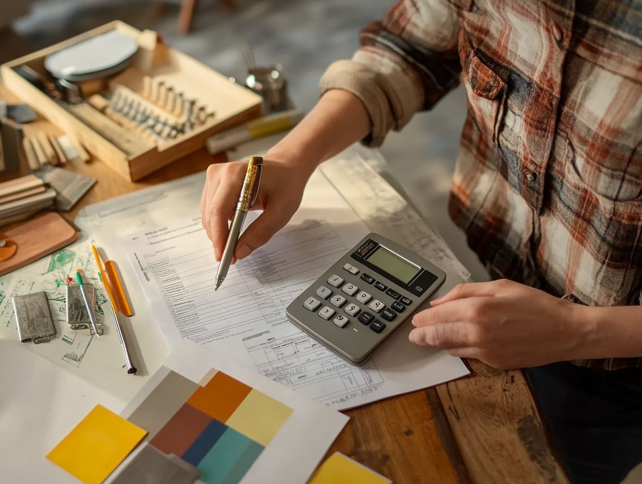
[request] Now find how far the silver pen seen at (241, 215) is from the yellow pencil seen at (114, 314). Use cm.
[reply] 14.1 cm
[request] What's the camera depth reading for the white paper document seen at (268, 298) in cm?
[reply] 80.9 cm
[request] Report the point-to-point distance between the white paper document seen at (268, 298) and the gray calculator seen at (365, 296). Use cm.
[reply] 8.7 cm
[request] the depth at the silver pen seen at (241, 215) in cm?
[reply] 82.5 cm
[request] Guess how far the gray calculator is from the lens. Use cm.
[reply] 78.8 cm
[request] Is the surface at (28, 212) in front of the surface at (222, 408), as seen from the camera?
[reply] No
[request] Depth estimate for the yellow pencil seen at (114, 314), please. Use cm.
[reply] 79.6 cm
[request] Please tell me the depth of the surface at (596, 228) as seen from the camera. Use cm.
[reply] 81.3 cm
